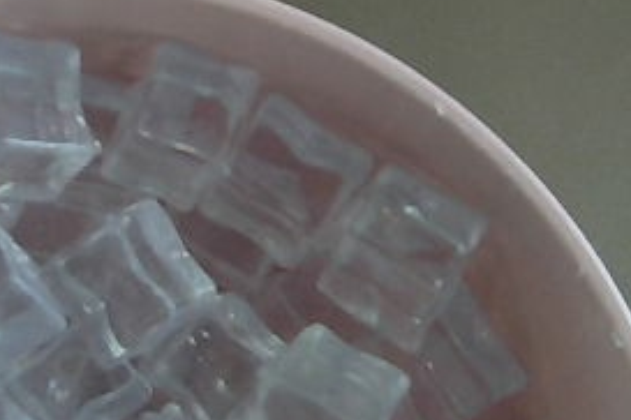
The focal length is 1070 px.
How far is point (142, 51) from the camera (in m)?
0.19
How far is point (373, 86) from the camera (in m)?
0.18
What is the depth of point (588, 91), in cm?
27.3
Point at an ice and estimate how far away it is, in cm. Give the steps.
Location: (290, 176)
Edges: (247, 237), (320, 128)
Apparent size = sqrt((320 - 247)^2 + (237 - 128)^2) = 131 px
True size: about 2.6 cm
Distance from the camera = focal length * true size / apparent size = 1070 * 2.6 / 131 = 21.2 cm
